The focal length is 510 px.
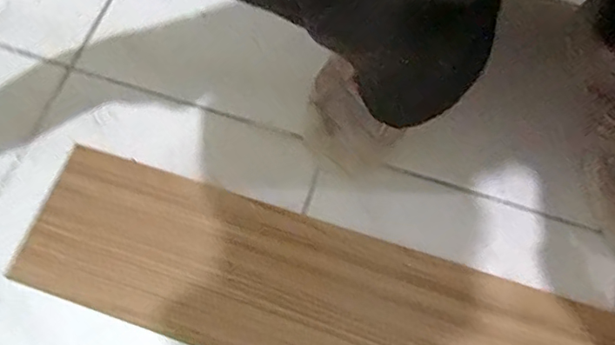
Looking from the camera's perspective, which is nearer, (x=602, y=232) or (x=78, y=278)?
(x=78, y=278)

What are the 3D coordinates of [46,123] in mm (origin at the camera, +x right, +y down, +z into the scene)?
(-288, -54, 543)

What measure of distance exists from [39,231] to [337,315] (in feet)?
0.98

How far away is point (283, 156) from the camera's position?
20.68 inches

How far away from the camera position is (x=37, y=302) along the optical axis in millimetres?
450

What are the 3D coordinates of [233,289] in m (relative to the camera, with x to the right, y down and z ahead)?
(-0.070, 0.111, 0.472)

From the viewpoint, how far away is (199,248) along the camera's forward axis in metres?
0.48

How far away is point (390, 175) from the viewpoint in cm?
53.3

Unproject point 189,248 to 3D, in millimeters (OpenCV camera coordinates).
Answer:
(-115, 73, 482)

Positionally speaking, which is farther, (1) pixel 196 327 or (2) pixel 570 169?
(2) pixel 570 169

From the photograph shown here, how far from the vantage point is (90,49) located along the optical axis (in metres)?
0.57

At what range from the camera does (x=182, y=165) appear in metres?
0.52

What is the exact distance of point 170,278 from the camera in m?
0.47

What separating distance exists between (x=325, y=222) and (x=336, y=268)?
4.7 cm

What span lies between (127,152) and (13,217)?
12.9cm

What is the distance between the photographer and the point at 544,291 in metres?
0.50

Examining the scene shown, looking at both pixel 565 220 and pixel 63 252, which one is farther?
pixel 565 220

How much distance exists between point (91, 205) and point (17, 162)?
0.319ft

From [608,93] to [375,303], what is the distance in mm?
304

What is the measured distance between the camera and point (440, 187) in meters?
0.54

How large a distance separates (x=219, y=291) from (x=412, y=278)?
0.18 m
